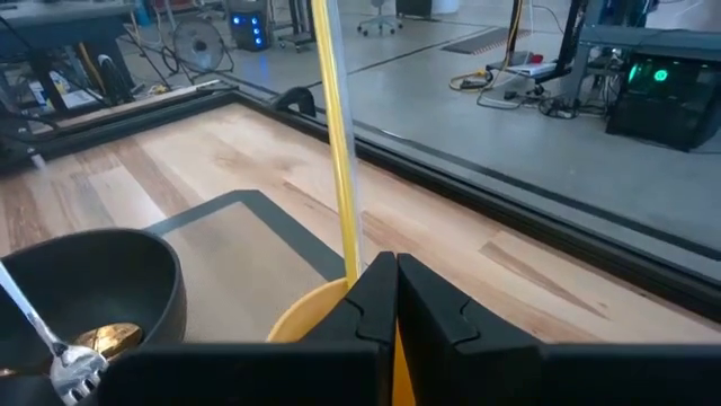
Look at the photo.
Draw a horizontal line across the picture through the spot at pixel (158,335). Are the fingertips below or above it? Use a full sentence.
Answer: The fingertips appear above the spot at pixel (158,335) in the picture.
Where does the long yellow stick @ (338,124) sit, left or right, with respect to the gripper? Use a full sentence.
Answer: To grasp the long yellow stick @ (338,124), the jaws have to slide left.
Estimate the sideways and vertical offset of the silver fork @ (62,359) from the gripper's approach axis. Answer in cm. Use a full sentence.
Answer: The alignment correction needed for the silver fork @ (62,359) in the end effector's frame is 18.7 cm left and 10.4 cm down.
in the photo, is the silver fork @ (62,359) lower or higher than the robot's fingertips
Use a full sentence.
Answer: In the photo, the silver fork @ (62,359) appears lower than the robot's fingertips.
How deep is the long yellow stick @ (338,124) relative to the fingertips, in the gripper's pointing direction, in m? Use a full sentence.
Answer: Moving straight along its axis, the tool tip reaches the level of the long yellow stick @ (338,124) after 0.044 m.
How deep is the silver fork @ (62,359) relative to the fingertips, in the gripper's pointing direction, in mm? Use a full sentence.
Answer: The gripper's remaining advance to be level with the silver fork @ (62,359) is 73 mm.
